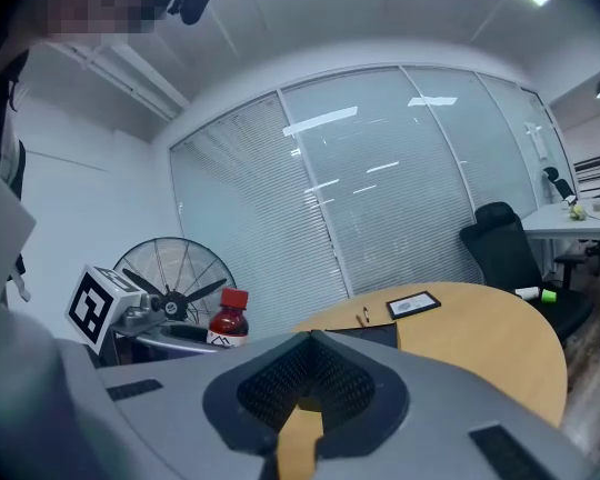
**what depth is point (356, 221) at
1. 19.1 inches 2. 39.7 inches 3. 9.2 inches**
2.

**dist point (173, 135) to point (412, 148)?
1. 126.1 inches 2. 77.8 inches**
2.

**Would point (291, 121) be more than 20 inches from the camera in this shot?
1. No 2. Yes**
2.

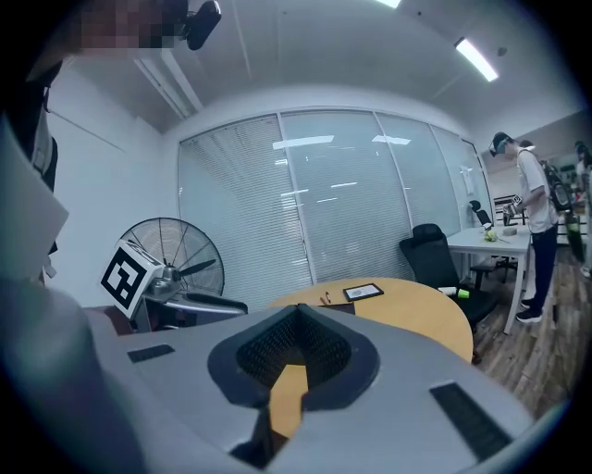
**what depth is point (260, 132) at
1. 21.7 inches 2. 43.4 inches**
2.

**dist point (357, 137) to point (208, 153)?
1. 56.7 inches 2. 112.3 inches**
1.

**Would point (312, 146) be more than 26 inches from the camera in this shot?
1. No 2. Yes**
2.

